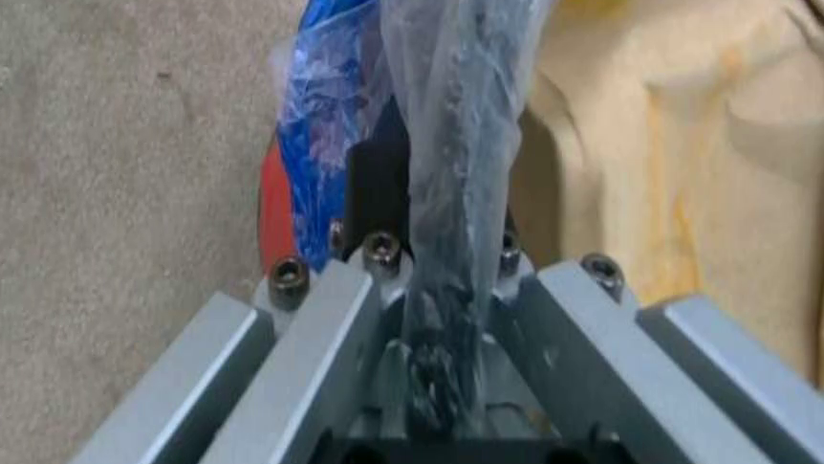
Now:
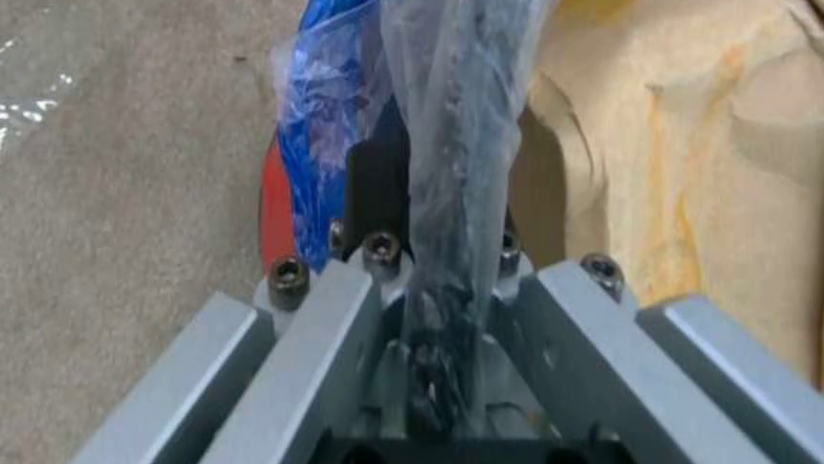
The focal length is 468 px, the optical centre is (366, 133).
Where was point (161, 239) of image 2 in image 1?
[75, 266]
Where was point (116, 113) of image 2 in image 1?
[24, 134]
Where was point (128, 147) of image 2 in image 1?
[38, 170]
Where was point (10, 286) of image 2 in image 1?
out of view
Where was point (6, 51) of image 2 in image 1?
out of view
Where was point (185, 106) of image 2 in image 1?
[103, 125]
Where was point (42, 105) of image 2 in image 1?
out of view
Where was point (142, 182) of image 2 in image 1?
[55, 206]
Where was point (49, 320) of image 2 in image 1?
out of view
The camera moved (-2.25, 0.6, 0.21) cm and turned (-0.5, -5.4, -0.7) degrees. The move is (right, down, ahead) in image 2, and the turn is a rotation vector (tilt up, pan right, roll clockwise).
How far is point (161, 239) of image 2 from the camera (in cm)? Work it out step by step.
Match in image 1: (75, 266)
Lens distortion: small, but non-square pixels can throw off triangulation
Depth ≈ 33.3 cm
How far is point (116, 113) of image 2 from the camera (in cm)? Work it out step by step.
Match in image 1: (24, 134)
Lens distortion: small
Corrected for the turn = (24, 134) rotated by (0.5, 5.4, 0.7) degrees = (87, 126)
Disparity in x = 87 - 116 = -29 px
Pixels from centre = 87 - 366 = -279 px
Depth = (focal length × move right - pixels from centre × move ahead) / disparity = (468 × (-2.25) - (-279) × 0.21) / (-29) = (-1053 - (-58.59)) / (-29) = -994.41 / (-29) = 34.3 cm
